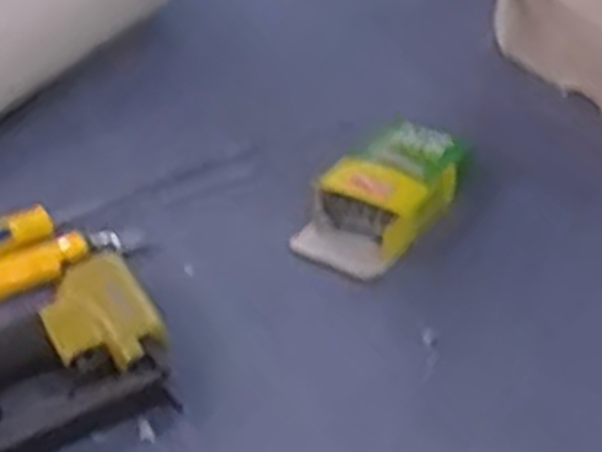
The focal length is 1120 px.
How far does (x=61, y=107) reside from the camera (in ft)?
3.310

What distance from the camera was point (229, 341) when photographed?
0.795 metres

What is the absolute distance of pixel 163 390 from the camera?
0.730 meters

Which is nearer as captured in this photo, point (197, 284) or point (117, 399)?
point (117, 399)

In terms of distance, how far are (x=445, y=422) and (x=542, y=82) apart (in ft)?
1.395

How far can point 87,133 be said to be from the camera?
3.250 feet

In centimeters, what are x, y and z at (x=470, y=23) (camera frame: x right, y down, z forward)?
(16.7, -20.1, 115.0)

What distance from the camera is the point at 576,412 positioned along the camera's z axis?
736mm

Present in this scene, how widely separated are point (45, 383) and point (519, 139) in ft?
1.529

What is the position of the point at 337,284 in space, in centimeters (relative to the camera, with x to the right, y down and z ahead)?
(2.7, 4.5, 86.2)

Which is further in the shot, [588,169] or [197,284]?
[588,169]

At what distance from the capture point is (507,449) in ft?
2.345

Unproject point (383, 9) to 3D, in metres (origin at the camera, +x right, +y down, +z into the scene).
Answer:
(0.083, -0.220, 1.168)

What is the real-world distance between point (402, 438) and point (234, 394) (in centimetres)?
11.7

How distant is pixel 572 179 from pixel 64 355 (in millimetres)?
440

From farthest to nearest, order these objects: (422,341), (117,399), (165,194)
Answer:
(165,194) > (422,341) > (117,399)

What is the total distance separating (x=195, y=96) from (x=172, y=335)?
31.2 centimetres

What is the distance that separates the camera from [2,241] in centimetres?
86.0

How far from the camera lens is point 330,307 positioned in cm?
83.4

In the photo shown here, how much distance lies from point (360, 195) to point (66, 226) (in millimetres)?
239

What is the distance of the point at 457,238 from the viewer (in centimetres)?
88.7

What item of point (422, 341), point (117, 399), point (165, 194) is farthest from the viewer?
point (165, 194)
